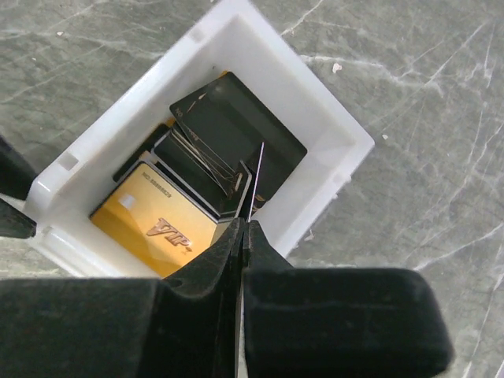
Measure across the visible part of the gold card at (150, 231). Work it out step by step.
Physical size ≈ 5.4 cm
Edge pixels: (132, 253), (182, 194)
Size in the image = sqrt((182 - 132)^2 + (253 - 194)^2) = 77 px
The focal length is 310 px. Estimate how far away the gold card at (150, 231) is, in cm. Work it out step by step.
Distance from the camera = focal length * physical size / size in the image = 310 * 5.4 / 77 = 21.7 cm
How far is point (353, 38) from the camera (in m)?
0.271
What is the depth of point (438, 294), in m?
0.306
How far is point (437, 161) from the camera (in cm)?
30.1
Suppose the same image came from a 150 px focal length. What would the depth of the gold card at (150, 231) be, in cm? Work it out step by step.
Distance from the camera = focal length * physical size / size in the image = 150 * 5.4 / 77 = 10.5 cm
